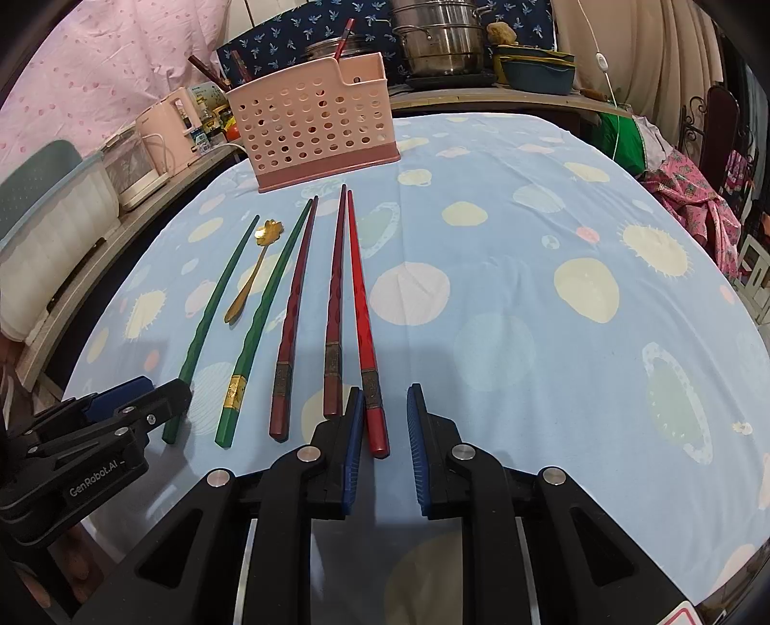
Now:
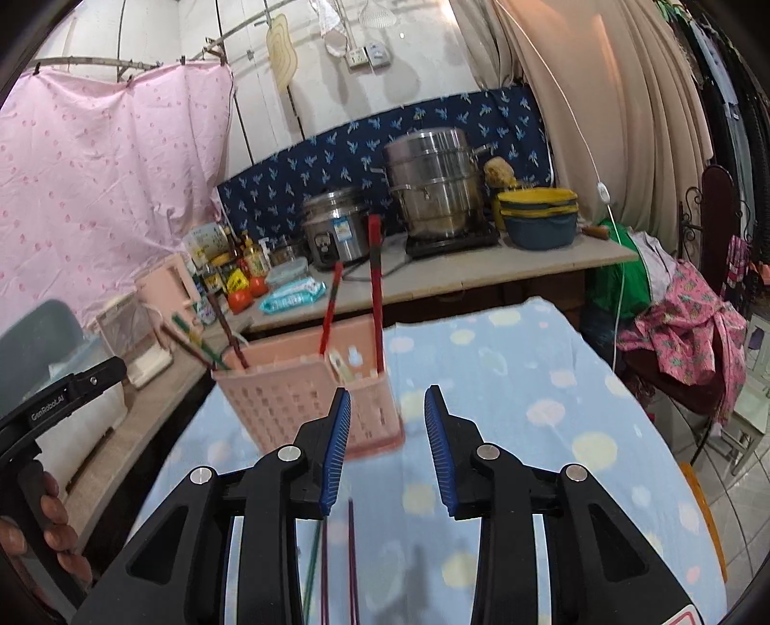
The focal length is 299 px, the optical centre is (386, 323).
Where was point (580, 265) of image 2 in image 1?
[574, 104]
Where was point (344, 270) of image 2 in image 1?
hidden
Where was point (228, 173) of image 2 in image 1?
[228, 38]
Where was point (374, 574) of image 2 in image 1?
[363, 226]
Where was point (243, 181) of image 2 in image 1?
[244, 41]
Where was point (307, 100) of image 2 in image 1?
out of view
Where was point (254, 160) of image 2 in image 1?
[255, 23]
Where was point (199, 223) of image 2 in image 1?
[198, 82]
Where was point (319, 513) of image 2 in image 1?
on the gripper
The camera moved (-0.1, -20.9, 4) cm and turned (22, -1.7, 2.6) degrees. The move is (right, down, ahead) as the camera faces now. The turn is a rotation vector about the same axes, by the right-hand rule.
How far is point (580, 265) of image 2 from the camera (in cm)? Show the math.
Same point in image 1: (574, 104)
Lens distortion: too large to triangulate
Depth ≈ 59.8 cm
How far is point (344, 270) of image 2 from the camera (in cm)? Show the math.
Same point in image 1: hidden, so can't triangulate
Depth ≈ 96.7 cm
